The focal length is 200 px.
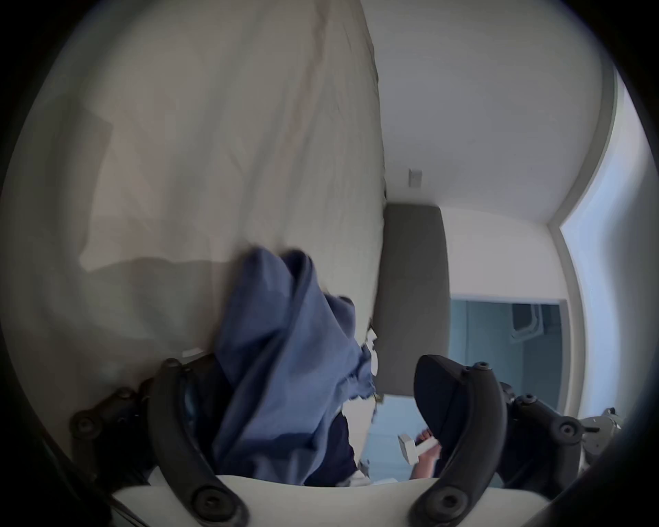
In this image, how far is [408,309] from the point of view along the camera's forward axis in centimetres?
112.3

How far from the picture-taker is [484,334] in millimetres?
4159

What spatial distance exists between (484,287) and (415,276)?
0.571 meters

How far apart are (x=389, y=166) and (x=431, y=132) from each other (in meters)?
0.429

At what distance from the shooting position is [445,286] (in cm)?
113.5

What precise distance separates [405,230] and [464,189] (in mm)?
657

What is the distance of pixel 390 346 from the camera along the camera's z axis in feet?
3.407

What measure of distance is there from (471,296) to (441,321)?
361 mm

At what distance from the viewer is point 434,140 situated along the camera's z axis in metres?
1.048

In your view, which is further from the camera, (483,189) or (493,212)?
(493,212)

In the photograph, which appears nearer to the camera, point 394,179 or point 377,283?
point 377,283

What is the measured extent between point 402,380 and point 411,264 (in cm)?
75.2

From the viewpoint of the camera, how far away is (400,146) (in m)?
1.172

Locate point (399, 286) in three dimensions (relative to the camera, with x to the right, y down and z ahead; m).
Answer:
(0.452, 0.143, 1.210)

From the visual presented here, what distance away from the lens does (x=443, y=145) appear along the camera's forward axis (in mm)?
1049

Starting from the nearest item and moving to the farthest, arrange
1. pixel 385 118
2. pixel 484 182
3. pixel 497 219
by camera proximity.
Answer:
pixel 385 118, pixel 484 182, pixel 497 219

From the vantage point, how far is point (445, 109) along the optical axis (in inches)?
32.45

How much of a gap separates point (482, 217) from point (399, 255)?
0.975 meters

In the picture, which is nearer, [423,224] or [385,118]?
[385,118]

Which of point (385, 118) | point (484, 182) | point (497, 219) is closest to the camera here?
point (385, 118)

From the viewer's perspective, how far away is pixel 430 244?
131.4cm

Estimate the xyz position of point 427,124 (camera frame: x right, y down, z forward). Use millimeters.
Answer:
(641, -918, 958)

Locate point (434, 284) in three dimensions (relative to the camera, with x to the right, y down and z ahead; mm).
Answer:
(683, 133, 1159)
